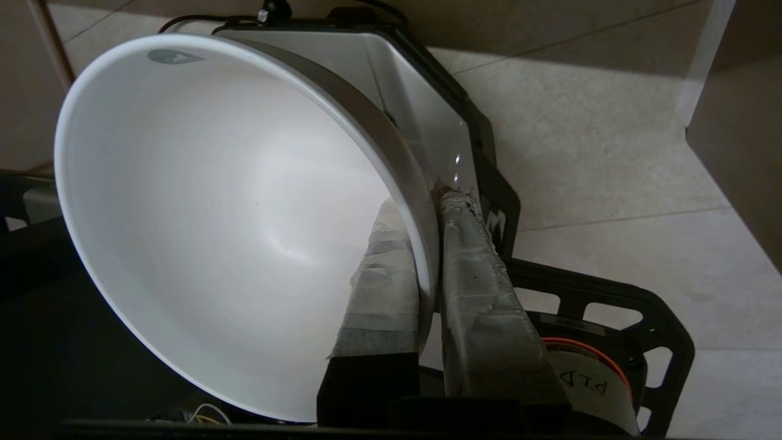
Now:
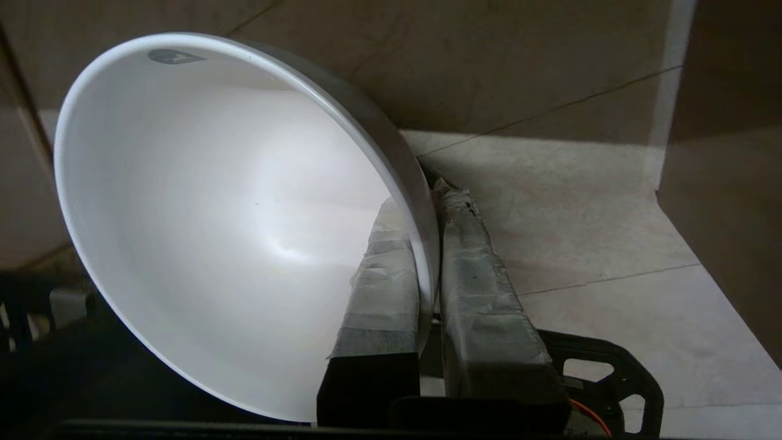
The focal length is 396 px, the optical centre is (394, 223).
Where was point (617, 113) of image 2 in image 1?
[659, 40]
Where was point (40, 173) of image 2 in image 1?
[51, 72]
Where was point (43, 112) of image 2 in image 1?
[51, 5]
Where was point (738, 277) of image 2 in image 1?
[764, 203]
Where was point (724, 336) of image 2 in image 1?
[726, 283]
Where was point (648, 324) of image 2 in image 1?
[653, 267]
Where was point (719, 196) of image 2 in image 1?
[759, 123]
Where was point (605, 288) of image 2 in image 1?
[616, 227]
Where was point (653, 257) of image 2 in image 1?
[670, 199]
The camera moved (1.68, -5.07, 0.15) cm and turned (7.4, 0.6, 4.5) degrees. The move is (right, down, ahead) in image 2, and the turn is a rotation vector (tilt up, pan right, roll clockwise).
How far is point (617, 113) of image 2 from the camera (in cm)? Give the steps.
Match in image 1: (659, 40)
Lens distortion: small
With the camera's turn undone = (659, 40) rotated by (-7.4, -0.6, -4.5) degrees = (627, 81)
Parallax in y = 81 − 113 = -32 px
Pixels from centre = 81 − 223 = -142 px
Depth = (focal length × move down − pixels from centre × move ahead) / parallax = (396 × (-5.07) − (-142) × 0.15) / (-32) = (-2007.72 − (-21.3)) / (-32) = -1986.42 / (-32) = 62.1 cm
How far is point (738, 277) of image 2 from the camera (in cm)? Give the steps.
Match in image 1: (764, 203)
Lens distortion: small
With the camera's turn undone = (764, 203) rotated by (-7.4, -0.6, -4.5) degrees = (755, 226)
Parallax in y = 226 − 277 = -51 px
Pixels from centre = 226 − 223 = 3 px
Depth = (focal length × move down − pixels from centre × move ahead) / parallax = (396 × (-5.07) − 3 × 0.15) / (-51) = (-2007.72 − 0.45) / (-51) = -2008.17 / (-51) = 39.4 cm
